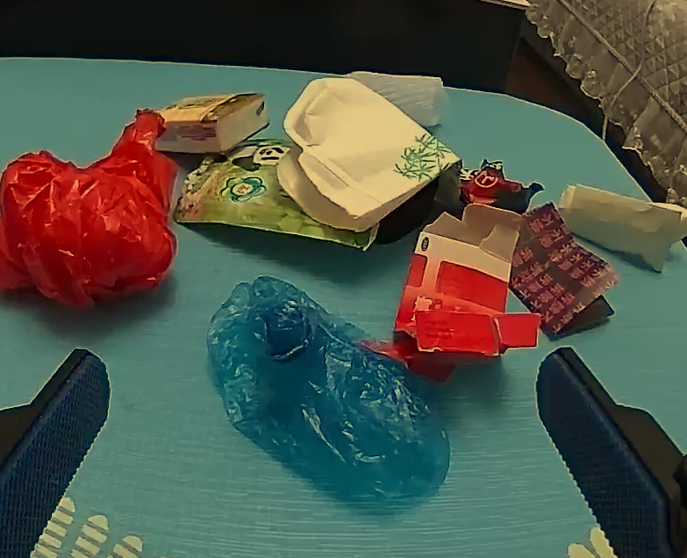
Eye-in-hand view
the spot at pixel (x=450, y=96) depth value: 48.2 centimetres.
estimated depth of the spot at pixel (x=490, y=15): 45.8 centimetres.
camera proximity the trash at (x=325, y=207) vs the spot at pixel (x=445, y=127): The trash at (x=325, y=207).
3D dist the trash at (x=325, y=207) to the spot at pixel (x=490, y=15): 32.0 centimetres.
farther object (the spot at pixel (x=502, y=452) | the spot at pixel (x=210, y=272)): The spot at pixel (x=210, y=272).
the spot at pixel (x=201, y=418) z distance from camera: 21.7 centimetres.
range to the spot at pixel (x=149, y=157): 26.2 centimetres.
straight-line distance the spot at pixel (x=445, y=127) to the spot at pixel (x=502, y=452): 29.7 centimetres.
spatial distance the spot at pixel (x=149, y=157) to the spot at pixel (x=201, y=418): 13.6 centimetres.
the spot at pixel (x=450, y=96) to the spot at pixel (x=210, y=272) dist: 31.4 centimetres.
